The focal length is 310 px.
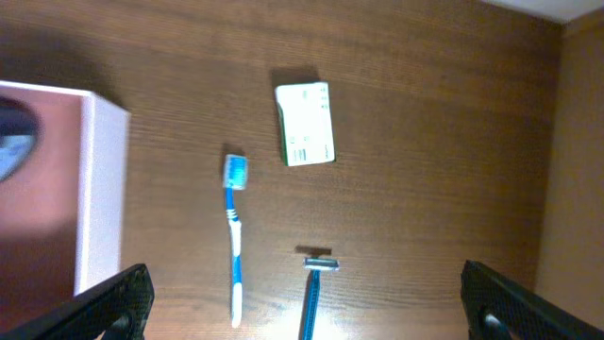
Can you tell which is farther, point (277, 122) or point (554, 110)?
point (554, 110)

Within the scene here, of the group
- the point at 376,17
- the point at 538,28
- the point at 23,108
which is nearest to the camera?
the point at 23,108

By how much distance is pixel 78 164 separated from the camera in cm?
30.4

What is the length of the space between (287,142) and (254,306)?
0.190 metres

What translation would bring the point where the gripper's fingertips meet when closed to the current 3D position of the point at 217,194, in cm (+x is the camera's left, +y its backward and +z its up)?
(9.0, -24.2, 0.7)

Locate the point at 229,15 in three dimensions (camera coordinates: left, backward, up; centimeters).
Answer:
(7.7, -33.9, 17.0)

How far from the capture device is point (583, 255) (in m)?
0.409

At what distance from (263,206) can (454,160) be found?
0.862 feet

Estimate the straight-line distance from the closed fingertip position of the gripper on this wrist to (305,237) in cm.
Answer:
27.1

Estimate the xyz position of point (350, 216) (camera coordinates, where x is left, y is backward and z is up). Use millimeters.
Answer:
(-63, -375, -59)

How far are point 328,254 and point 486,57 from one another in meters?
0.347

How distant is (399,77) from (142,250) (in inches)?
14.29

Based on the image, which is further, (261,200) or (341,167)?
(341,167)

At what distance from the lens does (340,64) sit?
37.0 centimetres

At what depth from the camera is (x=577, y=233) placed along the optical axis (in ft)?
1.373

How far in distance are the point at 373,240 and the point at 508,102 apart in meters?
0.280

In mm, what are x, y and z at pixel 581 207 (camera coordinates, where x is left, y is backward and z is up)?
(-390, -418, -53)

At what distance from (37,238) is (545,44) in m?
0.685

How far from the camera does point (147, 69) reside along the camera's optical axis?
319 mm

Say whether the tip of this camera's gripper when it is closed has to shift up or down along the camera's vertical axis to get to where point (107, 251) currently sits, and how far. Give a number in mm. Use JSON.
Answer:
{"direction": "down", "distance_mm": 41}

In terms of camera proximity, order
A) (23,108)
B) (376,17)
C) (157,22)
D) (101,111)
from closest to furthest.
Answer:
(101,111)
(23,108)
(157,22)
(376,17)

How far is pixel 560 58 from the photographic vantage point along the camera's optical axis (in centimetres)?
45.5

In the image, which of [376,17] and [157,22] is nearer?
[157,22]

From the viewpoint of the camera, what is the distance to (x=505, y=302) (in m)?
0.074

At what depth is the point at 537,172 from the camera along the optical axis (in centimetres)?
44.6

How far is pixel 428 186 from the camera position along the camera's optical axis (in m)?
0.402

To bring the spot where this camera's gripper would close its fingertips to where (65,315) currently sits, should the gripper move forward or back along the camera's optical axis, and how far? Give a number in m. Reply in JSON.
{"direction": "back", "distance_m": 0.031}
